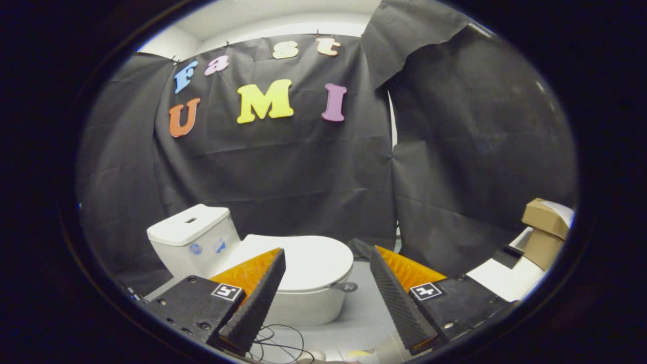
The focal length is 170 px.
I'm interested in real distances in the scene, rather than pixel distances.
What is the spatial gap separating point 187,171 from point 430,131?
160.9 centimetres

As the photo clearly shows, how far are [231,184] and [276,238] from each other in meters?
0.664

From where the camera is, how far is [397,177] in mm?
893

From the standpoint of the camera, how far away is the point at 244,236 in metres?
1.135

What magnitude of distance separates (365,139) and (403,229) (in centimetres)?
66.5

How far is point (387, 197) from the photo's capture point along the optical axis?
3.265 feet

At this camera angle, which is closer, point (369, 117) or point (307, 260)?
point (307, 260)

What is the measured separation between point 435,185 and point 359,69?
1032 millimetres

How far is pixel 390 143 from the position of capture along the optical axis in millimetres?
930

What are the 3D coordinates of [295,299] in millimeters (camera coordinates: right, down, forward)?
(-85, 385, 363)

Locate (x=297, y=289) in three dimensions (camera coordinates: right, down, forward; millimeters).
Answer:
(-73, 333, 364)

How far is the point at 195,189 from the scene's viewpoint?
1.031 meters

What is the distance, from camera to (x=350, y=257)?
0.484m

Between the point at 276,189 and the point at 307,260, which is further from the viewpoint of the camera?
the point at 276,189

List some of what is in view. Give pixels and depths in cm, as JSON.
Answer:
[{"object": "toilet lid", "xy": [309, 263], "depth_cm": 48.2}]

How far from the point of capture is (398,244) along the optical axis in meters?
0.991

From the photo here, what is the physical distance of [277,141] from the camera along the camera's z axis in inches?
41.18

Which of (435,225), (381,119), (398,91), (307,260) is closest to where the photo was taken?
(307,260)
